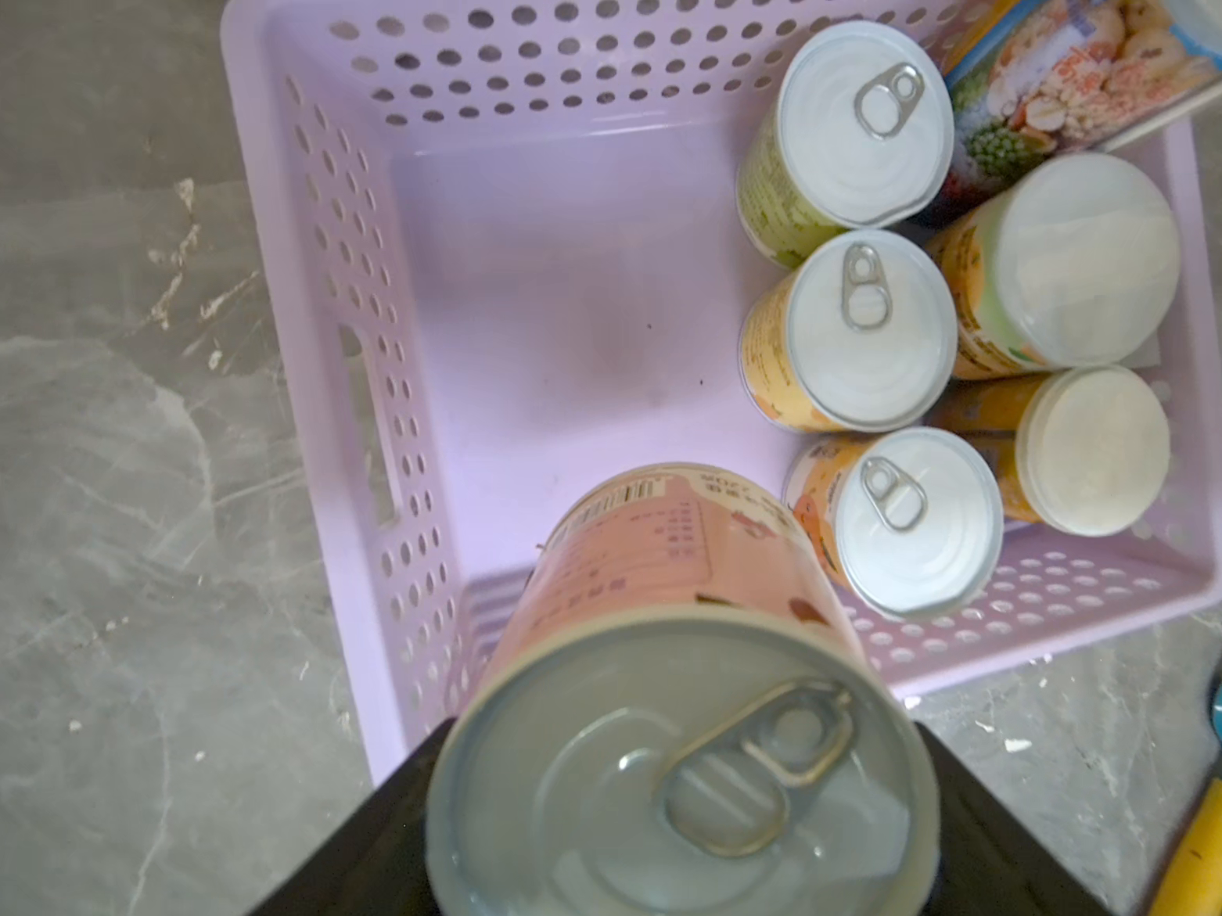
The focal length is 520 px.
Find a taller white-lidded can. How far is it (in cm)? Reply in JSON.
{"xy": [848, 159], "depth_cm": 21.2}
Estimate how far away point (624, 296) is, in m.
0.26
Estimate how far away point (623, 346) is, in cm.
25.8
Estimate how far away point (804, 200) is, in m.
0.21
